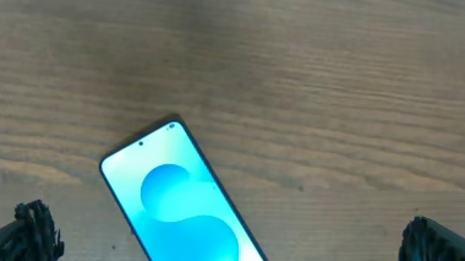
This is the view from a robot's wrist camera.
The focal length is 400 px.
Prompt: Align with the phone near <203, 251>: left or right?
A. left B. right
Response: A

Prompt: How far should I advance the hand so its fingertips are level with the phone near <203, 251>?
A. 24.5 cm B. 9.4 cm C. 39.5 cm D. 15.2 cm
Response: D

Prompt: In the gripper's own frame, what's the up/down move from the current aim to the phone near <203, 251>?
A. 16.7 cm down B. 16.7 cm up
Response: A

